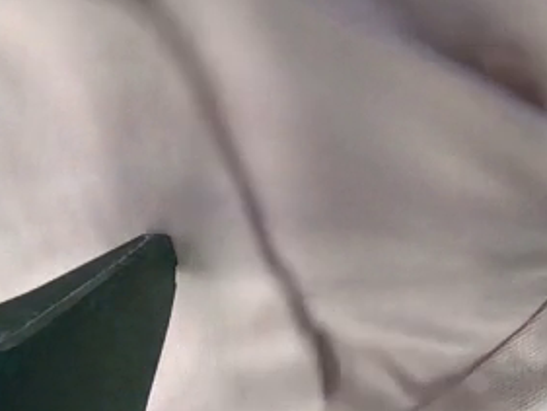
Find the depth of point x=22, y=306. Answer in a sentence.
I'd estimate 0.109 m.

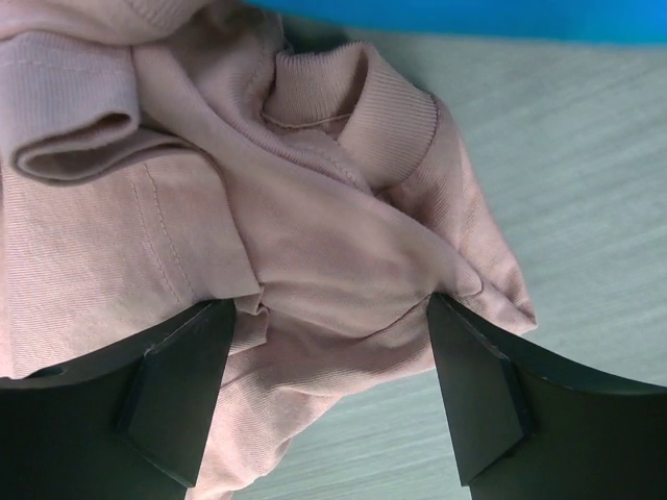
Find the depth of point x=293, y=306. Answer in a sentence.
I'd estimate 0.138 m.

